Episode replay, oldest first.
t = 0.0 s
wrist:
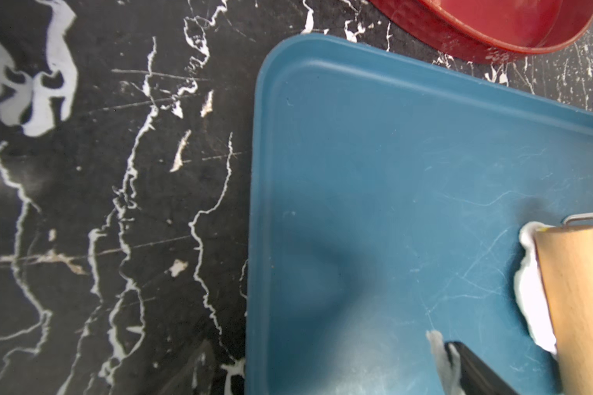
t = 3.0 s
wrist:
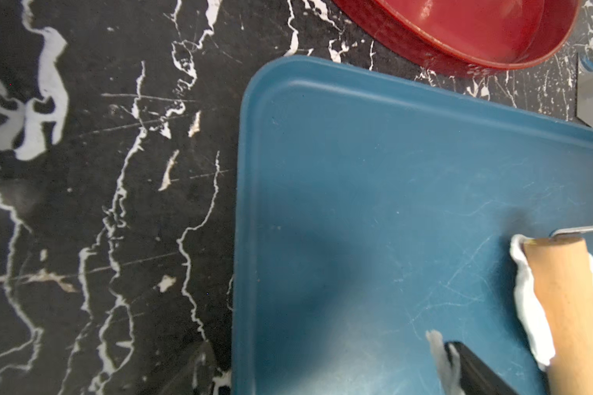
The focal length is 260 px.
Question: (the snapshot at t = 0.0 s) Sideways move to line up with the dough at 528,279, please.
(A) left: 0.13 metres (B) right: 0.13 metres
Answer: B

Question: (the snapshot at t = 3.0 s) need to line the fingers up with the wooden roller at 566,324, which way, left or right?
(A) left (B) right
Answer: B

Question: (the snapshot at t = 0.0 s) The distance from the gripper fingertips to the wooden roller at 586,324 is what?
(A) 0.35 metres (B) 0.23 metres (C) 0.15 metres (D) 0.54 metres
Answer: C

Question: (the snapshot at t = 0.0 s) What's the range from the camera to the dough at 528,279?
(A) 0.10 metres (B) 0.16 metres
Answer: B

